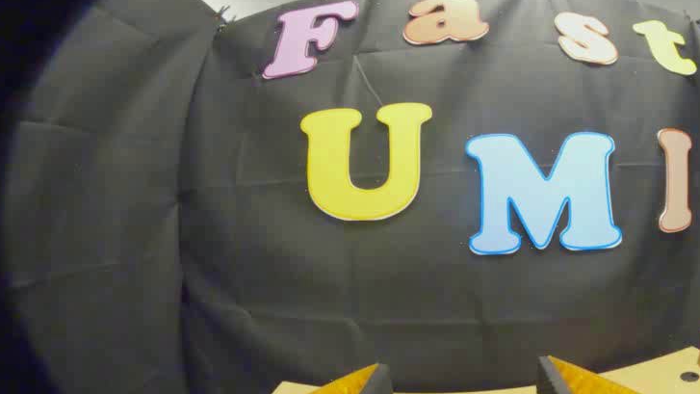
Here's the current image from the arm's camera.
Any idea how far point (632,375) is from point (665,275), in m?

0.370 m

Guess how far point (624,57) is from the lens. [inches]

25.3 in

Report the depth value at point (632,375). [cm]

39.8 cm

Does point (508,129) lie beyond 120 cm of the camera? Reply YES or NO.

NO

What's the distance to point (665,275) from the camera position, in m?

0.510 m

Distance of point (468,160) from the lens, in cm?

75.8 cm

